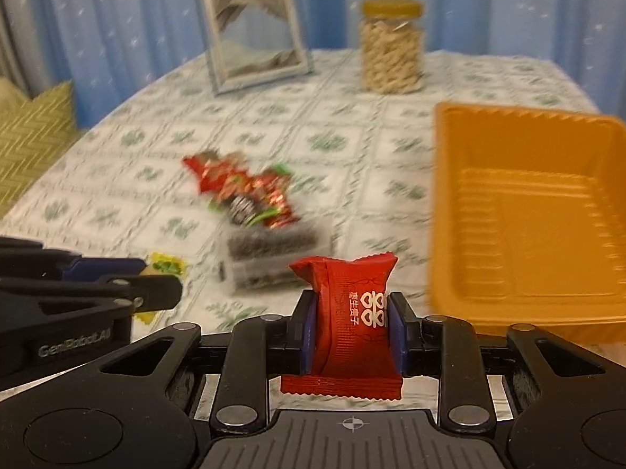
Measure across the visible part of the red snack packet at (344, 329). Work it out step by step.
Real size ≈ 4.6 cm
Edge pixels: (340, 396), (349, 261)
Size in the image = sqrt((349 - 340)^2 + (396 - 261)^2) = 135 px
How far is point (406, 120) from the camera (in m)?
0.490
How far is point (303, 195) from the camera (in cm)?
38.1
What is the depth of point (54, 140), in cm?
83.7
